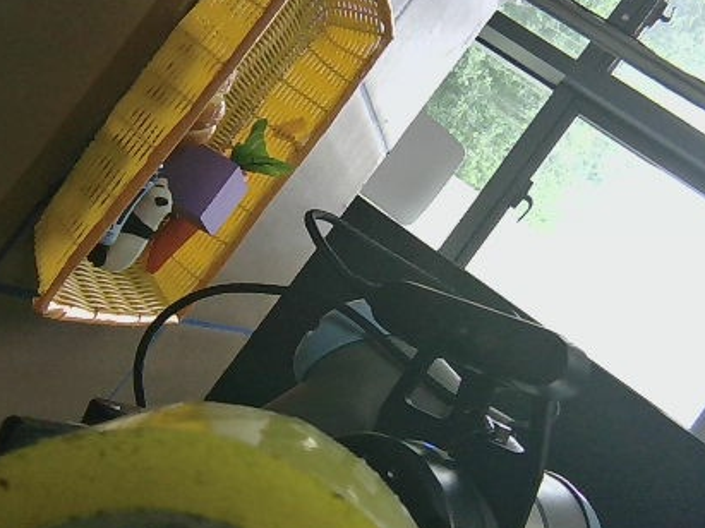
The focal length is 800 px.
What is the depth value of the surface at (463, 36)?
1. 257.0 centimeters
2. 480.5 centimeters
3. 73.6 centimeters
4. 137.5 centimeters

4

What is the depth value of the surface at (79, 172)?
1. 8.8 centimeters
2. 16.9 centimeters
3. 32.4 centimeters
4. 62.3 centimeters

4

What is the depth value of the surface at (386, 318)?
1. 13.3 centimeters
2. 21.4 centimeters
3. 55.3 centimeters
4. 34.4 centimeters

4

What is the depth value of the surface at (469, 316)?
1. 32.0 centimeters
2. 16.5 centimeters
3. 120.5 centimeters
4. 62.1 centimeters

1

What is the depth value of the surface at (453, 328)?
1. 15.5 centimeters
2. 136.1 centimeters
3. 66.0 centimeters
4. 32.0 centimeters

4

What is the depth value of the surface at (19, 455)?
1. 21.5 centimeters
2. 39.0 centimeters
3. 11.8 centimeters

3

